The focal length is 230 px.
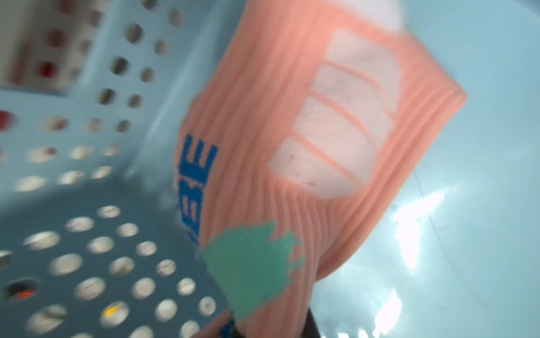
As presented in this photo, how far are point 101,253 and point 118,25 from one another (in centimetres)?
9.8

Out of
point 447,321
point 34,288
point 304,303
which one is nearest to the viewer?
point 304,303

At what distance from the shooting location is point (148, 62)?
11.2 centimetres

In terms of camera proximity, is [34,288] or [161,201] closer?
[34,288]

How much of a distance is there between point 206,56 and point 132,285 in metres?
0.115

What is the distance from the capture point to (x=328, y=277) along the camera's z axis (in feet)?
0.436

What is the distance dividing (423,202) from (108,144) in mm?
164

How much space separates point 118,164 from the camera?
139mm

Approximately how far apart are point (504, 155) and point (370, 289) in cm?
8.9

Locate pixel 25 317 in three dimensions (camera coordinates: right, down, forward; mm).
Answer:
(-87, 49, 87)

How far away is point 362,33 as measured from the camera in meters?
0.081

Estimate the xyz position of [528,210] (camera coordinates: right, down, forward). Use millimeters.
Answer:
(119, 18, 103)

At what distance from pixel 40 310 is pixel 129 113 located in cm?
8.4

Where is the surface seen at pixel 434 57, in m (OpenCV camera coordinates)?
(0.074, -0.047, 0.100)

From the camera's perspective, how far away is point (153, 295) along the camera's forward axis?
119 mm

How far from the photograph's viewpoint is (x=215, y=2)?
119 mm

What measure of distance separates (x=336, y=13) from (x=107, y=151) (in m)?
0.128

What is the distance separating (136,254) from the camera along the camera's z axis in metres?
0.128

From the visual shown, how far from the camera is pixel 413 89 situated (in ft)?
0.304

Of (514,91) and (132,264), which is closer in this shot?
(514,91)

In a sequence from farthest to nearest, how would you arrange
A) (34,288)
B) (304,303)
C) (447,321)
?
1. (447,321)
2. (34,288)
3. (304,303)

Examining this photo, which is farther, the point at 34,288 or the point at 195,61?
the point at 195,61

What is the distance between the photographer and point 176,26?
4.40 inches
